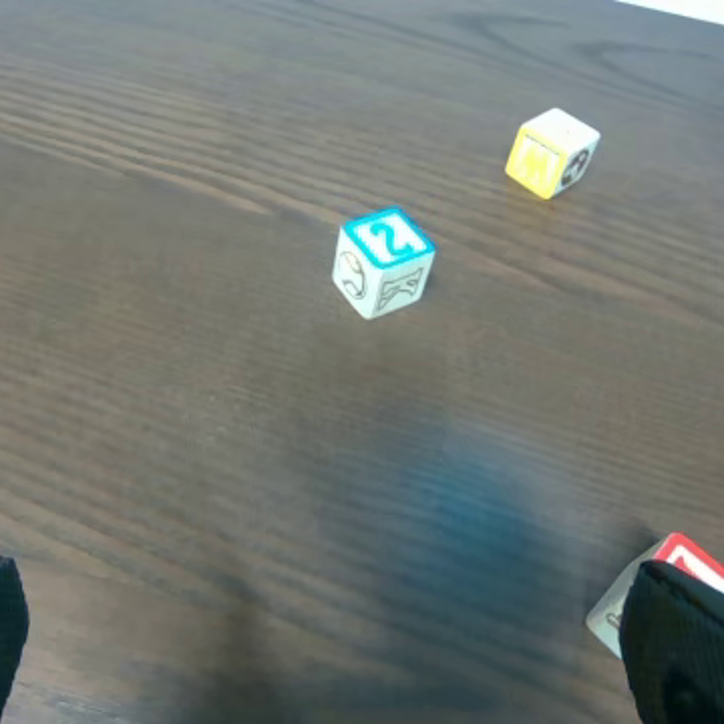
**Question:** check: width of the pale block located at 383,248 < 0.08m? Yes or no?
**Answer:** yes

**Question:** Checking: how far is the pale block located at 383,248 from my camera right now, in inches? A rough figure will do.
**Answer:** Maybe 10in.

